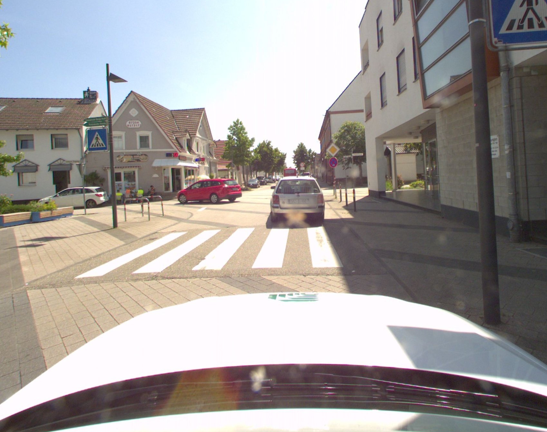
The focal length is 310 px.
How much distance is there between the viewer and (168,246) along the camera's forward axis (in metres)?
7.41

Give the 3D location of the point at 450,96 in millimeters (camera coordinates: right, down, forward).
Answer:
(4365, -2914, 7199)

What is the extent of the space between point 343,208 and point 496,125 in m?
7.20

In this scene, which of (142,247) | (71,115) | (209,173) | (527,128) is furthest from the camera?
(209,173)

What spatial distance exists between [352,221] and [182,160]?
885 inches

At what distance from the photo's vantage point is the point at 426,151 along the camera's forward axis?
13.6 meters

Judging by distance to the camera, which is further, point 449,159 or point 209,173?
point 209,173

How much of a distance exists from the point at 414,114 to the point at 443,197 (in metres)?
3.21

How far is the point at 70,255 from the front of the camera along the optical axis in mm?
7303

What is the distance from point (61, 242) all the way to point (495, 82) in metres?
11.2

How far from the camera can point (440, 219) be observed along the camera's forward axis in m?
8.37

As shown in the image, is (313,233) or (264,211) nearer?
(313,233)

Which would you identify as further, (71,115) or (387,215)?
(71,115)

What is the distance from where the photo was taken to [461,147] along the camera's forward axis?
7357 mm

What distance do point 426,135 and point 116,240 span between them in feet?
41.8

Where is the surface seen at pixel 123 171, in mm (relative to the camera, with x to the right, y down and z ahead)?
(-12688, -3861, 26904)

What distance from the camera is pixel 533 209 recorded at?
18.1 ft

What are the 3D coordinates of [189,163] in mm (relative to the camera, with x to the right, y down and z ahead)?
(-7949, -4949, 29542)

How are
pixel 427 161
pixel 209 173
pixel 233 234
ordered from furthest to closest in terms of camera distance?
pixel 209 173, pixel 427 161, pixel 233 234

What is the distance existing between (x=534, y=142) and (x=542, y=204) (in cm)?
113

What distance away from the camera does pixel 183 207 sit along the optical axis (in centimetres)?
1728

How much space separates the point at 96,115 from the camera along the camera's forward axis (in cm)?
2912

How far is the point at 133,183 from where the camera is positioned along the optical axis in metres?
27.2
